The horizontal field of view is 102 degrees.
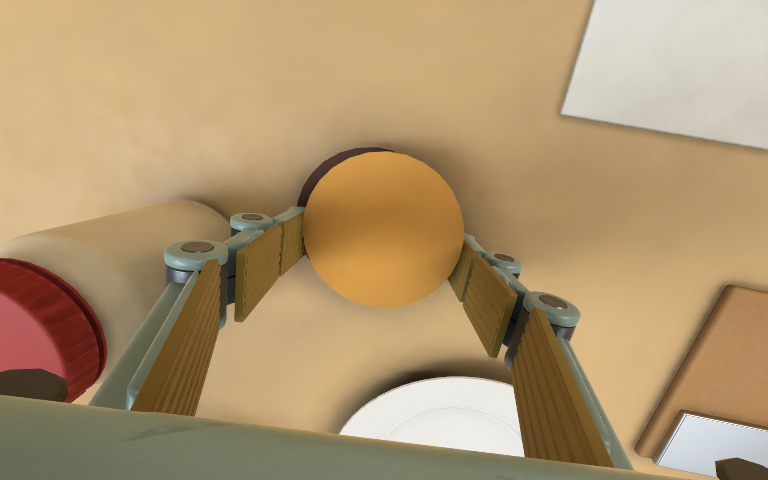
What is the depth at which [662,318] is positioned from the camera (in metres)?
0.236

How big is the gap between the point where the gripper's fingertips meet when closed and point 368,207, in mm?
29

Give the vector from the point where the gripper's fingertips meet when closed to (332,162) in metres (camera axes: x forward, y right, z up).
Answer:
(0.001, -0.029, 0.057)

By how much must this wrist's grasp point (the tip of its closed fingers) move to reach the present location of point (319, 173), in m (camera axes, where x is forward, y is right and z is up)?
(0.003, -0.038, 0.051)

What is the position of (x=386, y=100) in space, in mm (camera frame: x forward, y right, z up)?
(205, 2, 91)

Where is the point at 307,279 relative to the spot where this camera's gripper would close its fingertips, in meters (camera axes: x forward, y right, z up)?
(0.045, -0.056, -0.023)

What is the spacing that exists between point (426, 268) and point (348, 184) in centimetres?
7.1

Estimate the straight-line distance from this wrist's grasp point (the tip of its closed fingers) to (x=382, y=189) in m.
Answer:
0.040

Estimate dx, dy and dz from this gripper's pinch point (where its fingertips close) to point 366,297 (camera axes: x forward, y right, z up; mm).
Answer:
(8, -8, -30)

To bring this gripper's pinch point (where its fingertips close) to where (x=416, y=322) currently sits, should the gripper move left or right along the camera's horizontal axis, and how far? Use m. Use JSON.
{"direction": "right", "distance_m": 0.030}

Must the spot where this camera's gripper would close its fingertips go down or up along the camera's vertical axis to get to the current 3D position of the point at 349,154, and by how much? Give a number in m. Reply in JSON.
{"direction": "up", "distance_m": 0.062}

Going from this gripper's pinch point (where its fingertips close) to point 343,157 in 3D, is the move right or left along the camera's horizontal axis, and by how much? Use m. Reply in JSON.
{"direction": "left", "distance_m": 0.022}

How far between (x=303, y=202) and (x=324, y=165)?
1.13 inches

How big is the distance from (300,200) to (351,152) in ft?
0.153

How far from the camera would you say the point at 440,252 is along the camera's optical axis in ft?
0.639

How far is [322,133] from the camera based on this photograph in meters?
0.213

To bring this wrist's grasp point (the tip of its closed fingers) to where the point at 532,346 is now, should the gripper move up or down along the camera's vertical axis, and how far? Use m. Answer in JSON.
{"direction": "down", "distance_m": 0.030}

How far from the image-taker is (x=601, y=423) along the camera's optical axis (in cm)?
7.0

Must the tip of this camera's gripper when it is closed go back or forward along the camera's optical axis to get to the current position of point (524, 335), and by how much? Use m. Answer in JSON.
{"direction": "back", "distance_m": 0.075}

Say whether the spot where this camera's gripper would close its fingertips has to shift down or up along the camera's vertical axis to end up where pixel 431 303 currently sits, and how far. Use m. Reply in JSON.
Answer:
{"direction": "down", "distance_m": 0.042}
